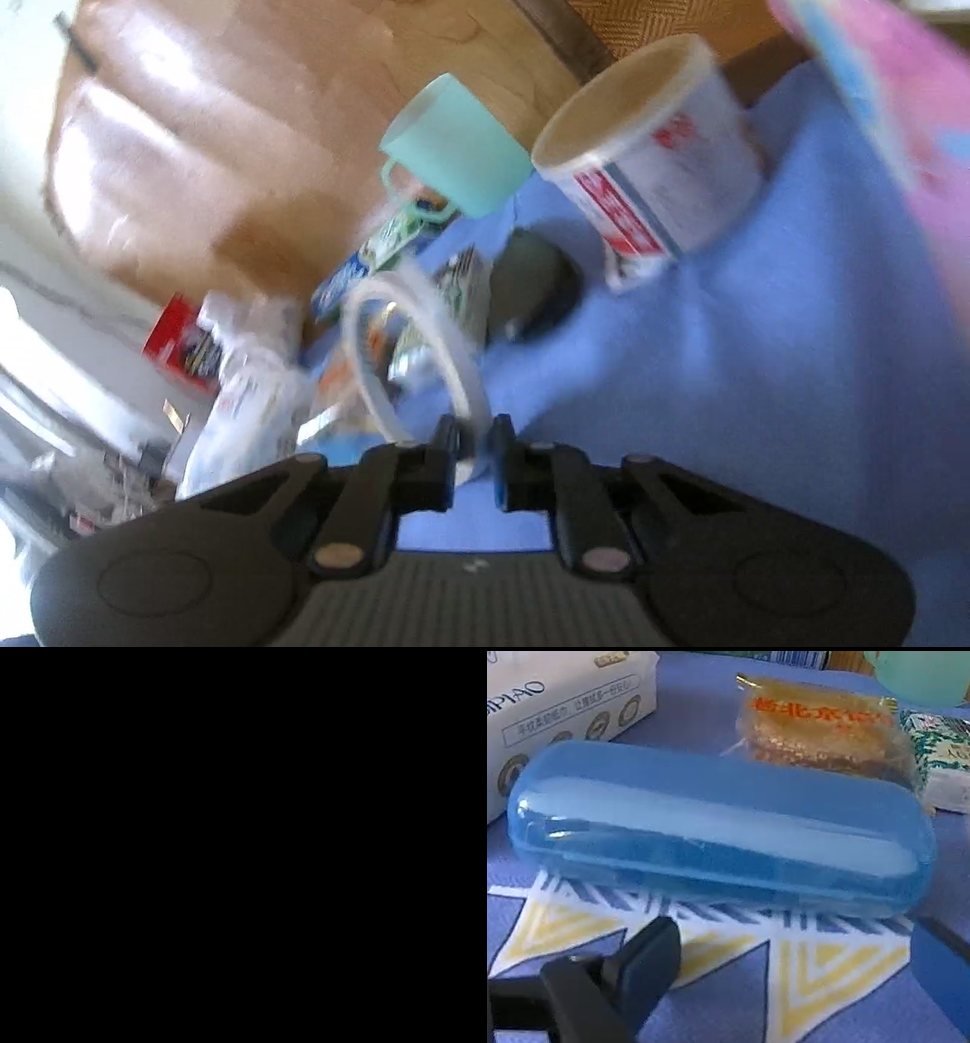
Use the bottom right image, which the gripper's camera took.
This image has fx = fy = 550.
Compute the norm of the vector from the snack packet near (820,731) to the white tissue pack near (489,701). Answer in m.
0.141 metres.
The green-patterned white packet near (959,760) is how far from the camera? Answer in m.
0.233 metres.
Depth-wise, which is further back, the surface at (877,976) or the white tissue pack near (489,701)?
The white tissue pack near (489,701).
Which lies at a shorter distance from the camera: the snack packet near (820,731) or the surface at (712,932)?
The surface at (712,932).
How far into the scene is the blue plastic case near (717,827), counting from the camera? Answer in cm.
16.2 centimetres.
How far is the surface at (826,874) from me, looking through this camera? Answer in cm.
16.2 centimetres.
